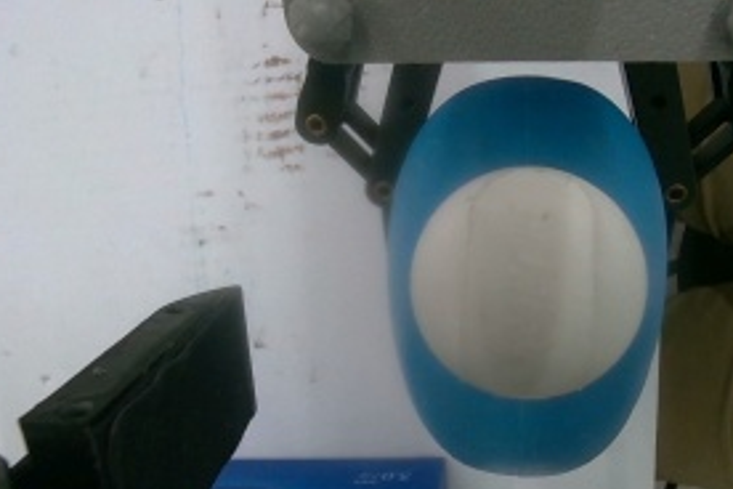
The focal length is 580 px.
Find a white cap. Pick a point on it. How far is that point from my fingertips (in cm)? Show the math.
Where the fingertips would meet: pixel (493, 312), depth ≈ 11.4 cm
White cap: pixel (529, 280), depth ≈ 7.6 cm
Forward = object depth − fingertip depth = 7.6 − 11.4 = -3.8 cm
Right of the fingertips ≈ 0.2 cm
Down from the fingertips ≈ -0.7 cm
Straight-line distance = √(forward² + right² + down²) = √((-3.8)² + 0.2² + (-0.7)²) = 3.9 cm
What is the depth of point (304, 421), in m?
0.38
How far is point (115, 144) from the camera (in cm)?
37.1
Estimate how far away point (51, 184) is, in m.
0.38
